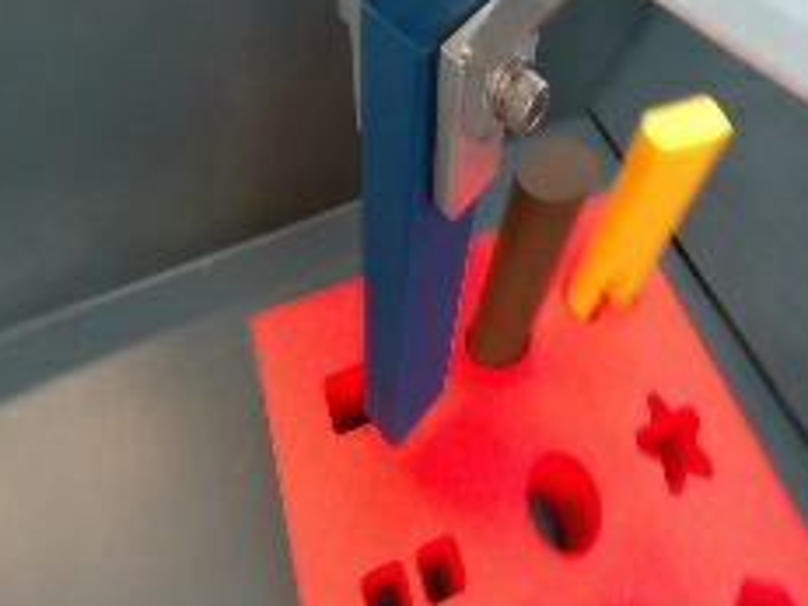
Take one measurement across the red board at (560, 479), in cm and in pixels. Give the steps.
True span ≈ 23.3 cm
Edges: (287, 527), (755, 445)
Span in pixels = sqrt((755 - 287)^2 + (527 - 445)^2) = 475 px
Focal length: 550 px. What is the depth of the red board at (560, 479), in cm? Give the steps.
Distance = focal length * true span / span in pixels = 550 * 23.3 / 475 = 27.0 cm
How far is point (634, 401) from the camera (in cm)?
28.1
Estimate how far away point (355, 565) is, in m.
0.234
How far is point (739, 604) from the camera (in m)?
0.255
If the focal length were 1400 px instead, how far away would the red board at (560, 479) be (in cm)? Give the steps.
Distance = focal length * true span / span in pixels = 1400 * 23.3 / 475 = 68.7 cm
